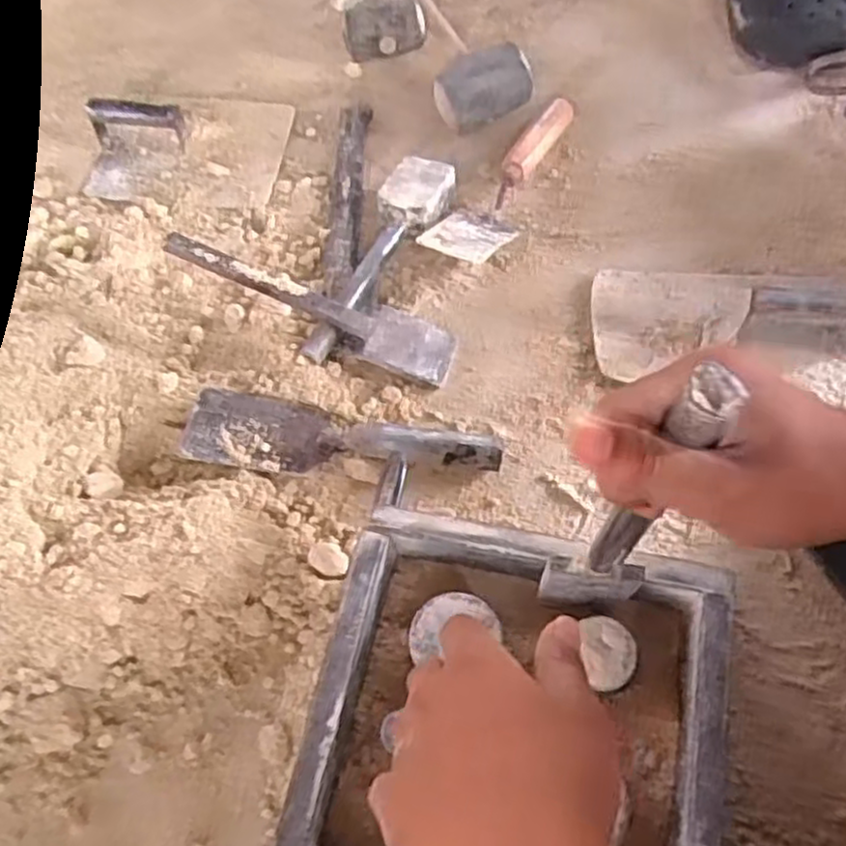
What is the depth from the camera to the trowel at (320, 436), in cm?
65.8
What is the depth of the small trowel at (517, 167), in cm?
77.6
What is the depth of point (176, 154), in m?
0.807
